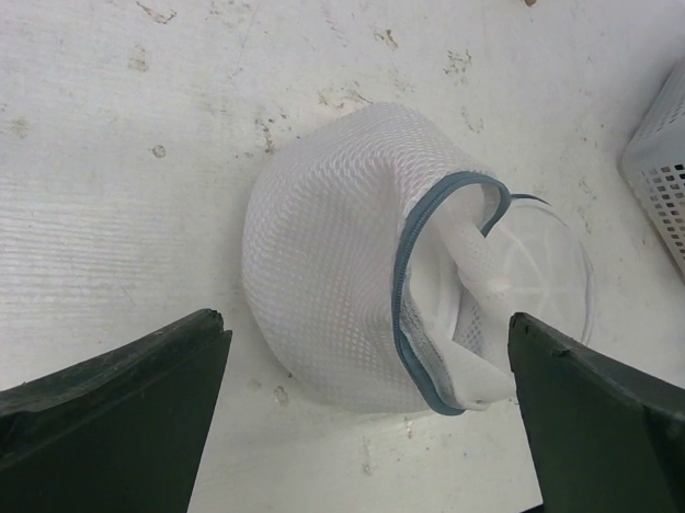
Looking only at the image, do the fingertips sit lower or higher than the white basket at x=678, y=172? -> Lower
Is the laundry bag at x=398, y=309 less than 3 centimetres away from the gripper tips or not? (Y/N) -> Y
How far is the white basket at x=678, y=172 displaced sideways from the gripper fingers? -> Right: 28.2 centimetres
